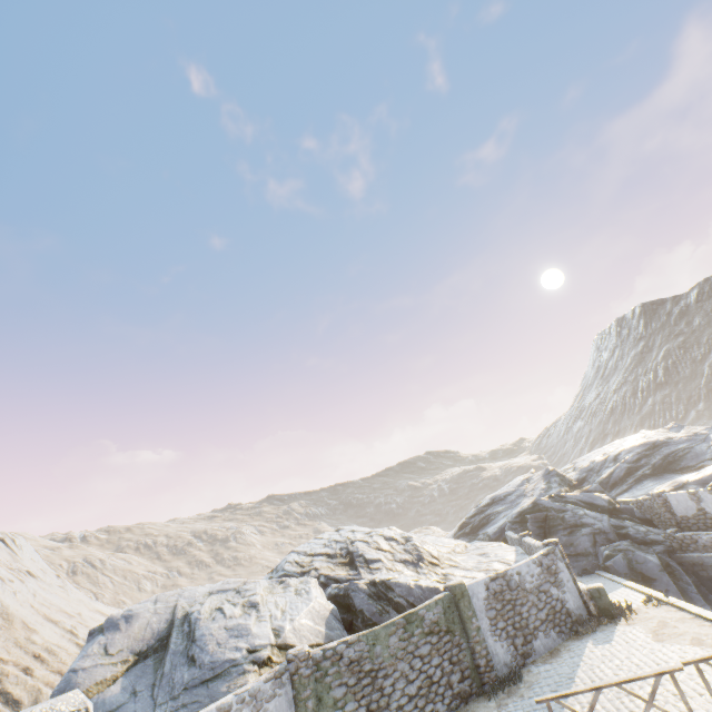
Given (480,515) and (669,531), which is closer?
(669,531)

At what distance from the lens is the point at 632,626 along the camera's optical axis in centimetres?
1366

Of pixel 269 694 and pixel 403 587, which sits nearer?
pixel 269 694

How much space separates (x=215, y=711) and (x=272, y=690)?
62.6 inches

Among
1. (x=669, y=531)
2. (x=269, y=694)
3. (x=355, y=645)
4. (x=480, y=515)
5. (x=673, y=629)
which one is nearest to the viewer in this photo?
(x=269, y=694)

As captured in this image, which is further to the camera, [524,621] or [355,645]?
[524,621]

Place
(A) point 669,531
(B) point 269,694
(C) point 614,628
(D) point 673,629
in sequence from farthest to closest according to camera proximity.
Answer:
(A) point 669,531 → (C) point 614,628 → (D) point 673,629 → (B) point 269,694

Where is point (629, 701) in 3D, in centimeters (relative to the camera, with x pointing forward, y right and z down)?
(962, 738, 934)

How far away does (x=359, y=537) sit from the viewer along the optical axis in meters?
25.0

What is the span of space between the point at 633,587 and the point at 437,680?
11.8 meters

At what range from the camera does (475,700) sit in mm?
11977

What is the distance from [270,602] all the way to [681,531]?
23.4 metres

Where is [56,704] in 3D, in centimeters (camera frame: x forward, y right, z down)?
(904, -761, 886)

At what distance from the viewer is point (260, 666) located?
11.3 metres

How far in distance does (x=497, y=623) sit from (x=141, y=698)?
12.3 m

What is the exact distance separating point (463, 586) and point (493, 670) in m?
2.60

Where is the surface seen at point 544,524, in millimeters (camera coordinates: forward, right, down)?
(25281, 13391, 11969)

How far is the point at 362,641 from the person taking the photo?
11750 mm

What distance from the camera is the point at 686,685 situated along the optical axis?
9.54 metres

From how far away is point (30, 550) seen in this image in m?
57.9

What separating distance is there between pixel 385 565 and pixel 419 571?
2.00 meters

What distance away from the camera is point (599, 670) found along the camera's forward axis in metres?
11.5

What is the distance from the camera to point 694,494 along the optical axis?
20.3 meters
